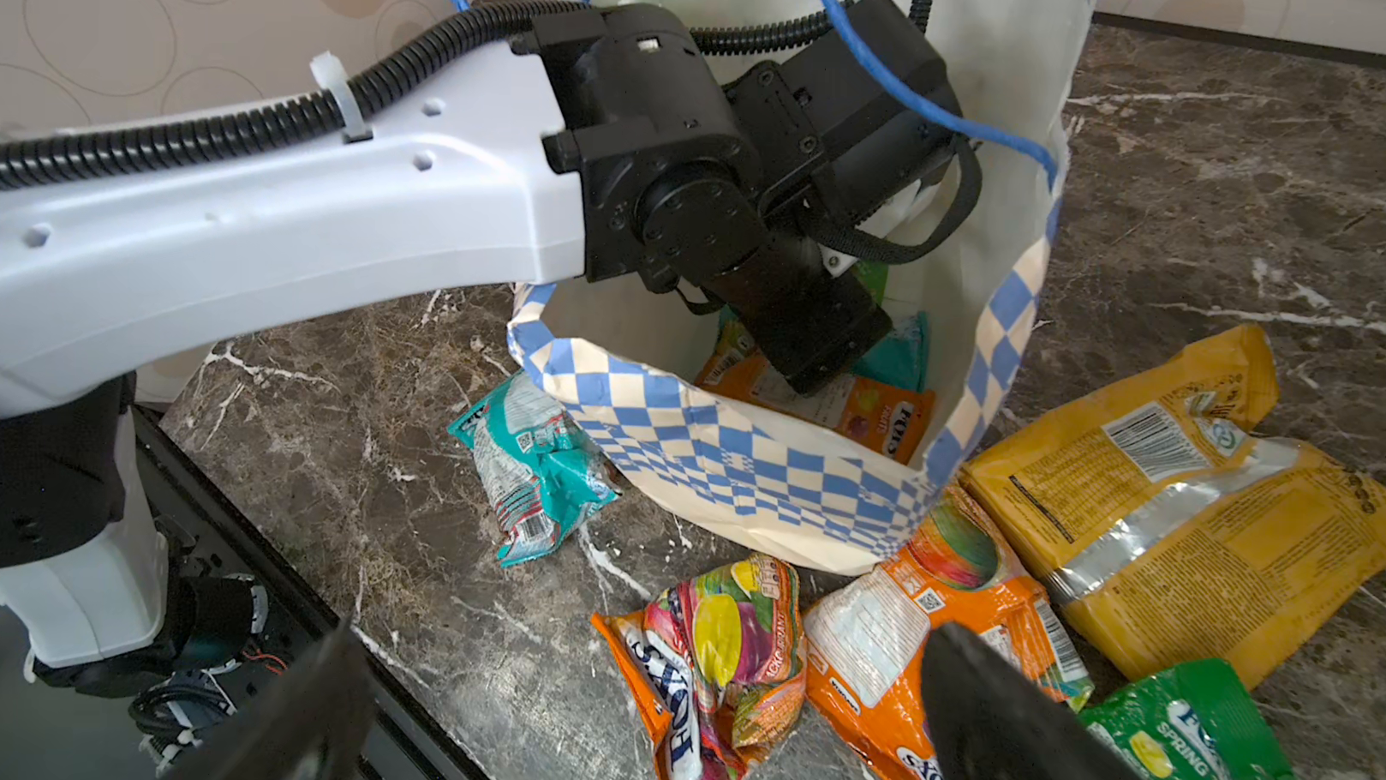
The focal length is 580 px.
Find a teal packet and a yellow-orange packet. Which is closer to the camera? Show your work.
Teal packet: pixel (542, 470), depth: about 39.7 cm
Yellow-orange packet: pixel (1199, 537), depth: about 31.0 cm
Compare the depths: 31.0 < 39.7
Answer: yellow-orange packet
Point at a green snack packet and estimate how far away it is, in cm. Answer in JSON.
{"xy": [1182, 723], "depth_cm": 27.2}
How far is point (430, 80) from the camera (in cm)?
17.8
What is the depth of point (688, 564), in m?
0.408
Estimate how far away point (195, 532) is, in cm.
52.9
